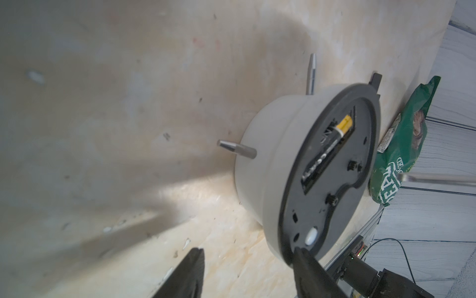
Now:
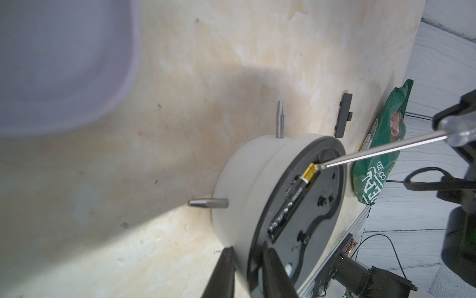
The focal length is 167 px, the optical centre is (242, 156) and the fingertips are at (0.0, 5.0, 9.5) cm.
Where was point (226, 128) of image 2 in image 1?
[268, 67]
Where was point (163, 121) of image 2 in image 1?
[215, 34]
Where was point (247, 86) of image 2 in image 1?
[292, 28]
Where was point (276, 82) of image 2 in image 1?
[317, 34]
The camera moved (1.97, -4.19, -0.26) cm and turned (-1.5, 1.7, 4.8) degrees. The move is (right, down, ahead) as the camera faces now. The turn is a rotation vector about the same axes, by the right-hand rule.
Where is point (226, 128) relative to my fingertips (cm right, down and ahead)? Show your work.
In image 1: (268, 67)
Lens distortion: small
Without the rotation = (268, 67) rotated by (1.5, -1.7, -4.8) degrees = (256, 60)
Parallax in y = 60 − 128 = -68 px
Pixels from centre = 60 − 156 = -96 px
Depth = (focal length × move down − pixels from centre × move ahead) / parallax = (167 × (-4.19) − (-96) × (-0.26)) / (-68) = (-699.73 − 24.96) / (-68) = -724.69 / (-68) = 10.7 cm
Right of the camera = (x − centre x) × depth / focal length = (226 − 242) × 10.7 / 167 = -1.0 cm
Down from the camera = (y − centre y) × depth / focal length = (128 − 156) × 10.7 / 167 = -1.8 cm
From the fingertips = (right, down, depth) − fingertips = (-1.0, -1.8, 10.7) − (0.0, 5.0, 9.5) = (-1.0, -6.8, 1.2) cm
Between the fingers? no
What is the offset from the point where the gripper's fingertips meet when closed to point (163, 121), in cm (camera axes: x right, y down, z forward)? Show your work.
In image 1: (215, 34)
Lens distortion: small
Without the rotation = (215, 34) rotated by (1.5, -1.7, -4.8) degrees = (199, 29)
Parallax in y = 29 − 121 = -92 px
Pixels from centre = 29 − 156 = -127 px
Depth = (focal length × move down − pixels from centre × move ahead) / parallax = (167 × (-4.19) − (-127) × (-0.26)) / (-92) = (-699.73 − 33.02) / (-92) = -732.75 / (-92) = 8.0 cm
Right of the camera = (x − centre x) × depth / focal length = (163 − 242) × 8.0 / 167 = -3.8 cm
Down from the camera = (y − centre y) × depth / focal length = (121 − 156) × 8.0 / 167 = -1.7 cm
From the fingertips = (right, down, depth) − fingertips = (-3.8, -1.7, 8.0) − (0.0, 5.0, 9.5) = (-3.8, -6.7, -1.5) cm
Between the fingers? no
